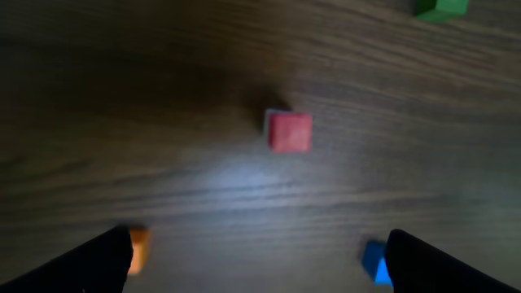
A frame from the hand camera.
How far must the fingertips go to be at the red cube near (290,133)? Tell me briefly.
Around 3.7in, I'd say.
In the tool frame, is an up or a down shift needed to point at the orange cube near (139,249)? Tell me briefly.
Move down.
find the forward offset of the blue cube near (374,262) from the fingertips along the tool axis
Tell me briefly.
Still 4.3in.
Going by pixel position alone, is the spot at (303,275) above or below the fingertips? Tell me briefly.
The spot at (303,275) appears below the fingertips in the photo.
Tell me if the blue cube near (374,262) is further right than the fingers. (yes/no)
yes
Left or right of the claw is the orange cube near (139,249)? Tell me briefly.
Confirmed: left.
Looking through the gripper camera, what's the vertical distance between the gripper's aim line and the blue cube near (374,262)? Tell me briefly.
Nudge it 5.3in down.
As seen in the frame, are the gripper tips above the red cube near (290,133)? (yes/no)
No.
